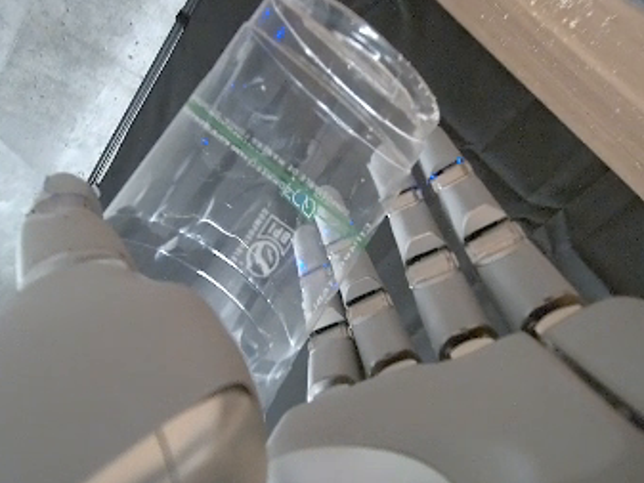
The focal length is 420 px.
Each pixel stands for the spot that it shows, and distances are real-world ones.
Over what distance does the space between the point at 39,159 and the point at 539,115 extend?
44.07 inches

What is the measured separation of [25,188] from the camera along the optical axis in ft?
3.635

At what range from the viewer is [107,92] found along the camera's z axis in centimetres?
103.5

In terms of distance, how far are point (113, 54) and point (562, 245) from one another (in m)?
0.979

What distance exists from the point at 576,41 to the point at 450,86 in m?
0.264

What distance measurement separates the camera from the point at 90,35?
92.6 centimetres

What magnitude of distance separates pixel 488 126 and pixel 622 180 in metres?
0.147

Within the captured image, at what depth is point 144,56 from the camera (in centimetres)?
101.2

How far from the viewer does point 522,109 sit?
1.577ft

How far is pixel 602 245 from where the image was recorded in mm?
415

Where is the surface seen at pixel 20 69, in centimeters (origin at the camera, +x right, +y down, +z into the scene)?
(-62.9, -32.8, 90.4)

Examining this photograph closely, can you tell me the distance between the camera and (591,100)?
330mm

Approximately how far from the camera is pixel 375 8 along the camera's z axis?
24.75 inches

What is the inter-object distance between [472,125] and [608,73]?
0.790ft

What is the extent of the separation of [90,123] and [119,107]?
0.253ft

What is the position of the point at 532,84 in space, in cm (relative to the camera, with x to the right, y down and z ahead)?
(21.6, -14.8, 44.2)

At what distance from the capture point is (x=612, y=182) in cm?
41.8

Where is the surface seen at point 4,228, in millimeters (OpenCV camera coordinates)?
(-862, -32, 1164)
